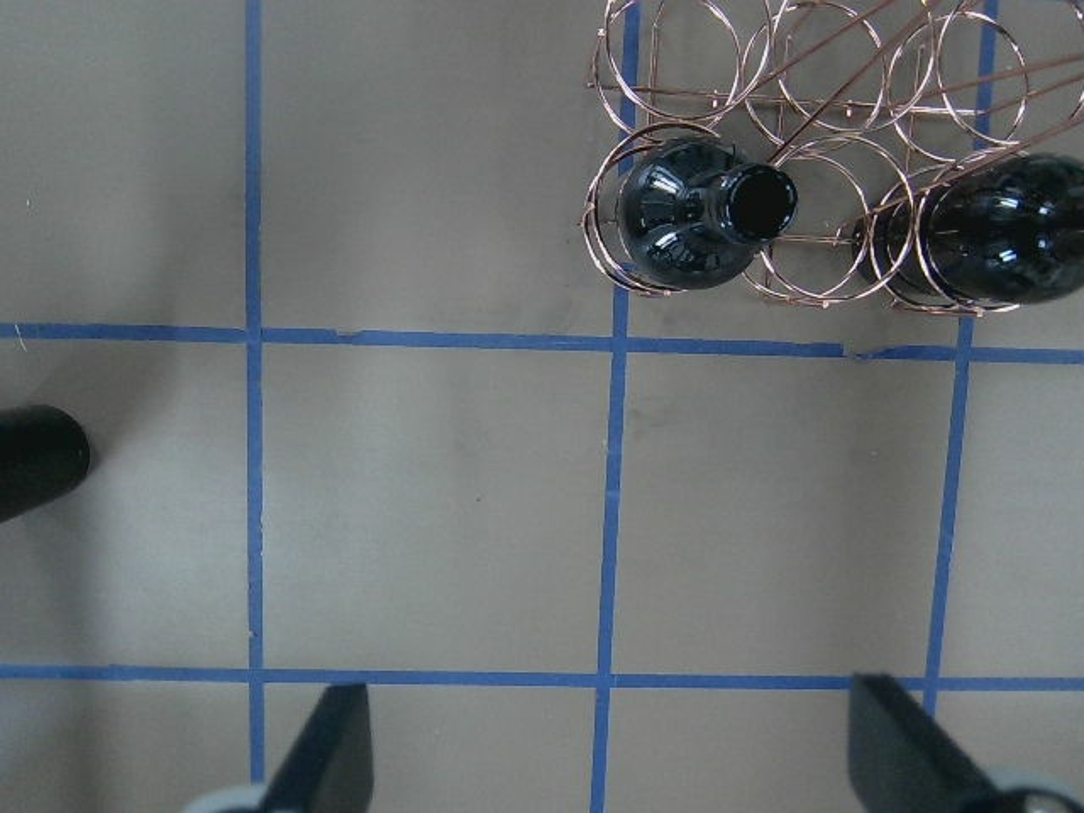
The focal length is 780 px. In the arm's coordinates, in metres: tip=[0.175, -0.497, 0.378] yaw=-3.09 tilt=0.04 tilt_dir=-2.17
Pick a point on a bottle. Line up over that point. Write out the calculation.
Bottle: at (729, 212)
Spot straight below the gripper: (552, 457)
Gap right in the image ≈ 0.056 m
Gap up in the image ≈ 0.118 m
Image right, in the arm's axes = (cos(yaw), sin(yaw)) = (cos(-3.09), sin(-3.09)) = (-0.999, -0.052)
Image up, in the arm's axes = (-sin(yaw), cos(yaw)) = (0.052, -0.999)
Move = gap right * image right + gap up * image up = 0.056 * (-0.999, -0.052) + 0.118 * (0.052, -0.999) = (-0.050, -0.121) m
Goal = tip + move = (0.175, -0.497) + (-0.050, -0.121) = (0.125, -0.618) m
Distance to move = sqrt((-0.050)^2 + (-0.121)^2) = 0.131 m
Lined up to begin with (within 0.02 m)? 0.131 >= 0.02, so no
